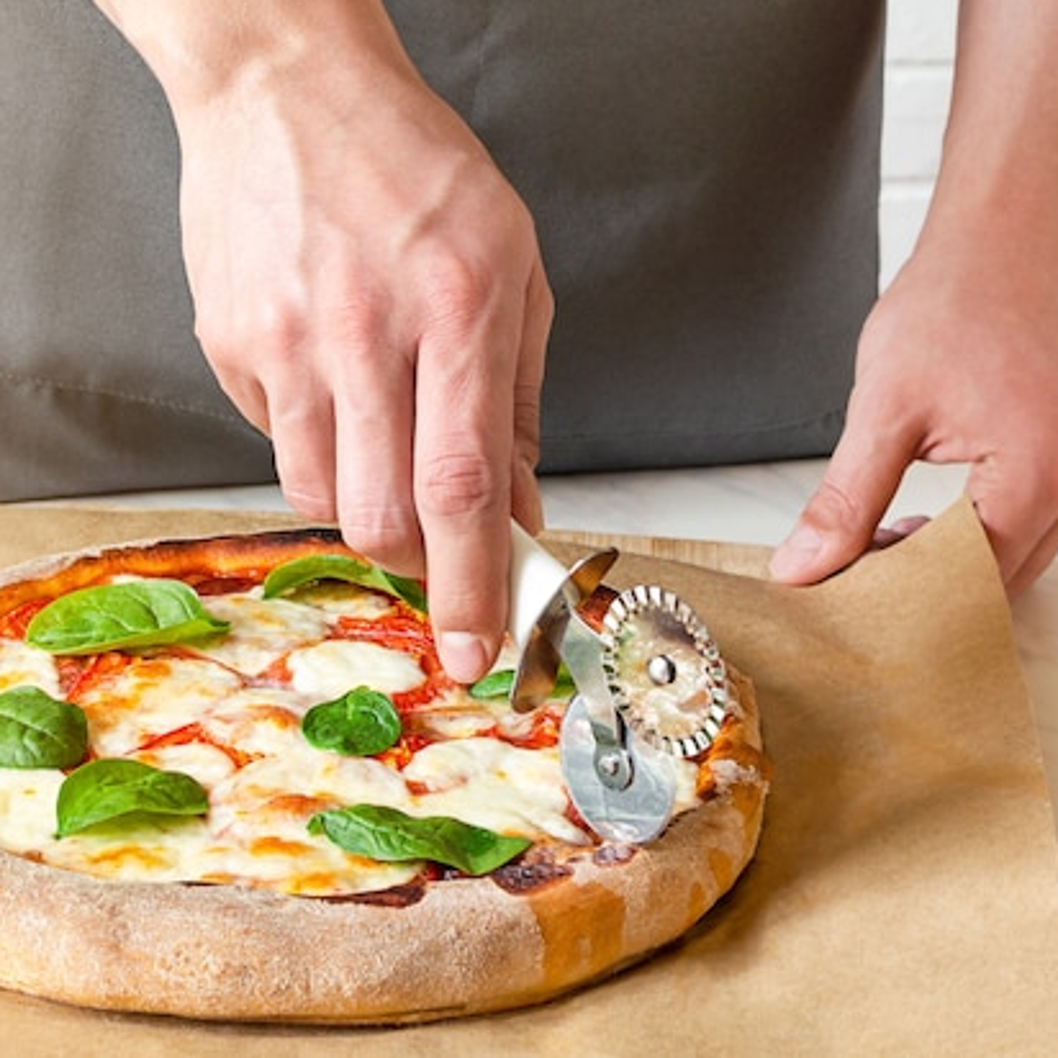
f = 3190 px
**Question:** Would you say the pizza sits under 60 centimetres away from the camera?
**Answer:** no

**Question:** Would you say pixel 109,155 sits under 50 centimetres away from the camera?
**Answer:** no

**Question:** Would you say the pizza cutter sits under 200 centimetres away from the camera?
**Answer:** yes

